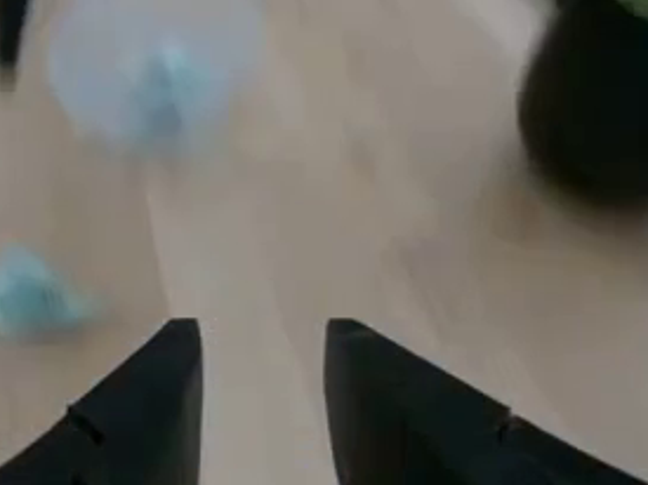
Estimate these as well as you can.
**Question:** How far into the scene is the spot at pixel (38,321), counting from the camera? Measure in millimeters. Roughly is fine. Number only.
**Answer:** 300

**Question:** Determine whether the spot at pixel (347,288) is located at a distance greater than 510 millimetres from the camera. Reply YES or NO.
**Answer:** NO

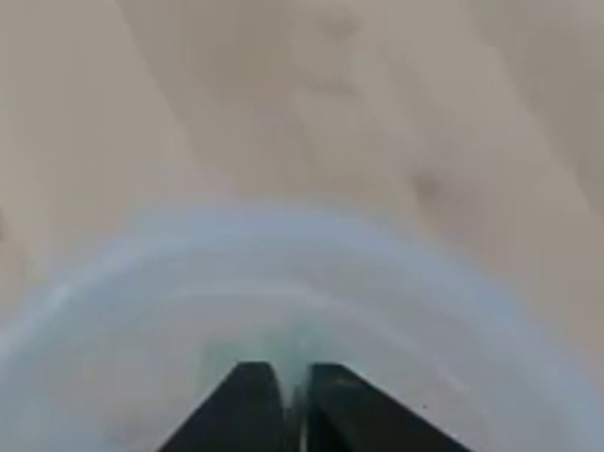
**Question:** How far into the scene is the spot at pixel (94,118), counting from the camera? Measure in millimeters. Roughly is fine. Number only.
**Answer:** 202

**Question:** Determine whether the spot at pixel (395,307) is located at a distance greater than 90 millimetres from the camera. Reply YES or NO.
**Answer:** YES

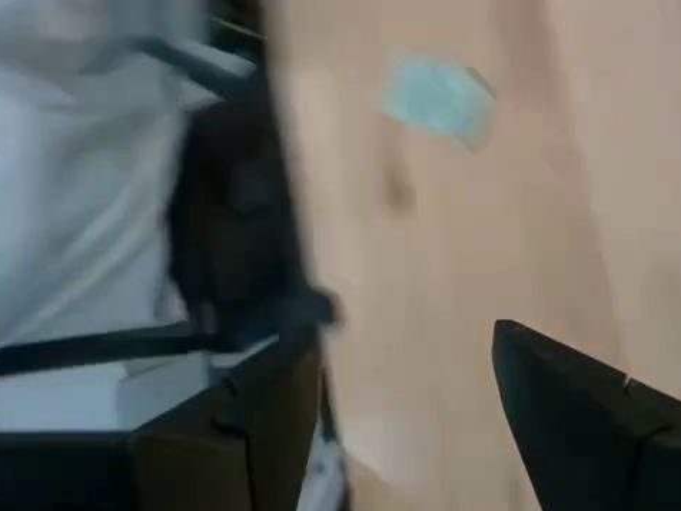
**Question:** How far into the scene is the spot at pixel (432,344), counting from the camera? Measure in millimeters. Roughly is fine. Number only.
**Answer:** 247

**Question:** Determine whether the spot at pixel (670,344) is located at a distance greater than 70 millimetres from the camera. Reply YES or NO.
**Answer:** YES

